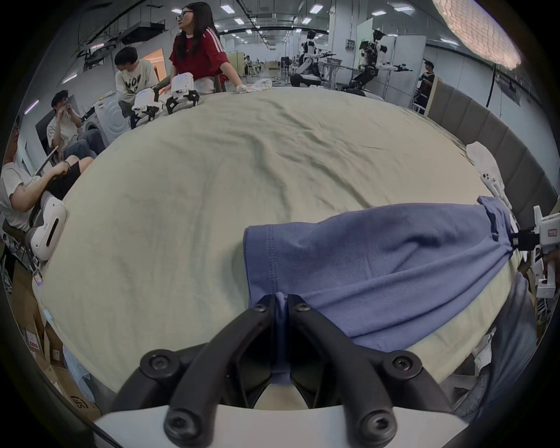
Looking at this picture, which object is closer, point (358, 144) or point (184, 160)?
point (184, 160)

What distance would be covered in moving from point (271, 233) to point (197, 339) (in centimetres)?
10.7

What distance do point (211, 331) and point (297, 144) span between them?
0.280m

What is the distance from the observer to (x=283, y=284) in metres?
0.121

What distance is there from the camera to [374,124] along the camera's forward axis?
371 mm

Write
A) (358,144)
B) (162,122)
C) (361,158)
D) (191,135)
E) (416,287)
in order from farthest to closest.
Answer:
(162,122)
(191,135)
(358,144)
(361,158)
(416,287)

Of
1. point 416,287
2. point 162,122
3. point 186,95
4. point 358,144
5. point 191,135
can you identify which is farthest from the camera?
point 186,95

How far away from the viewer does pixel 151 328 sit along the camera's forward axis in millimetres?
97

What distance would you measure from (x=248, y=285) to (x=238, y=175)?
14.6 cm

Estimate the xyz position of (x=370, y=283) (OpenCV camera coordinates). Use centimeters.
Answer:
(7.3, 4.8, 11.6)

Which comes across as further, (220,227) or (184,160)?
(184,160)

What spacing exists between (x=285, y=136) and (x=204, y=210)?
0.201m

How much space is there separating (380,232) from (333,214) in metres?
0.055

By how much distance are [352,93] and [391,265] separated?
2.798 meters

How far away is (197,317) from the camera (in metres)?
0.110

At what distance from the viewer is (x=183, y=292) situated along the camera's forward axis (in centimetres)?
12.1

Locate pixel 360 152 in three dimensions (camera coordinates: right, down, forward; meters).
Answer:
(0.141, -0.126, 0.254)

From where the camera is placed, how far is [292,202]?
0.180 metres

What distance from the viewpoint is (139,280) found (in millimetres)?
122

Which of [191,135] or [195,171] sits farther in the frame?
[191,135]

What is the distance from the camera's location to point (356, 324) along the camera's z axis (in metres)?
0.101

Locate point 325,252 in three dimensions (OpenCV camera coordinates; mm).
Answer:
(36, 22, 129)

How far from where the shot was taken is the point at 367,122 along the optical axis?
37.3 centimetres
